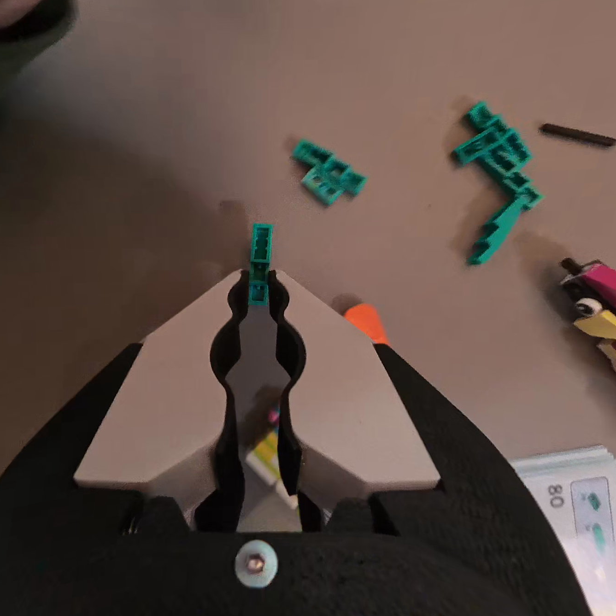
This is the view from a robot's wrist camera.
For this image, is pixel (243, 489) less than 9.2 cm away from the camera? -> No
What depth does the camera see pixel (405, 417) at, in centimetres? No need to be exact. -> 8 cm
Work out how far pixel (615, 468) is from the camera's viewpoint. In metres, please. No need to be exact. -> 0.19 m
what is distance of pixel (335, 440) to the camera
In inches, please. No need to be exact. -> 3 in
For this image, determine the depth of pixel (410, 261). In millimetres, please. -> 172 mm
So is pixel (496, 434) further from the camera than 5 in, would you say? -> Yes
